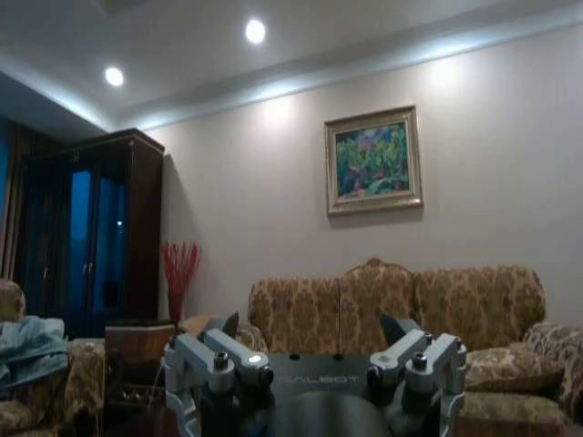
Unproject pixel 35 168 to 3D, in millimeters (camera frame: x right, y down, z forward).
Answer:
(-2895, -460, 3299)

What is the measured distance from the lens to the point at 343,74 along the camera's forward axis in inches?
111.72

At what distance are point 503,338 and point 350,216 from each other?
128.2cm

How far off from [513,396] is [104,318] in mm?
3170

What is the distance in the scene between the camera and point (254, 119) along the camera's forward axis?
10.037ft

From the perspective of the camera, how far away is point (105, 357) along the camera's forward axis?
1511mm

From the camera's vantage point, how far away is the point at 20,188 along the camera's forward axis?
11.045 feet

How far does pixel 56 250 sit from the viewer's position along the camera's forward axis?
122.39 inches

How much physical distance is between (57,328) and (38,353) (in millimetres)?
119

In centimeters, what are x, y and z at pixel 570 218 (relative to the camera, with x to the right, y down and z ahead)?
(201.8, -2.9, 214.0)

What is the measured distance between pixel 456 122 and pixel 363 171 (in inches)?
32.37

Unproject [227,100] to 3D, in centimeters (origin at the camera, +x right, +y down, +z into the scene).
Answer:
(-72.0, -99.7, 319.4)

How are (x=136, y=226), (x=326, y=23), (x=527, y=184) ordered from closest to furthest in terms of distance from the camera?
1. (x=527, y=184)
2. (x=326, y=23)
3. (x=136, y=226)

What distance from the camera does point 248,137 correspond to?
3057 mm

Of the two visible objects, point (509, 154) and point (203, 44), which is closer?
point (509, 154)

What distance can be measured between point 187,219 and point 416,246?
2274 mm

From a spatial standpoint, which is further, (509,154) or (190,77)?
(190,77)

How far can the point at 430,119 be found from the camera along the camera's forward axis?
2537mm

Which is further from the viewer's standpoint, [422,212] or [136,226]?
[136,226]

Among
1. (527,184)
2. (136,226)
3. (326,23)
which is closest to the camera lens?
(527,184)

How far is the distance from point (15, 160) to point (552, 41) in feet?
17.60

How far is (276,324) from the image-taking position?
2.34m

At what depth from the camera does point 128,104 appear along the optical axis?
350.8 centimetres
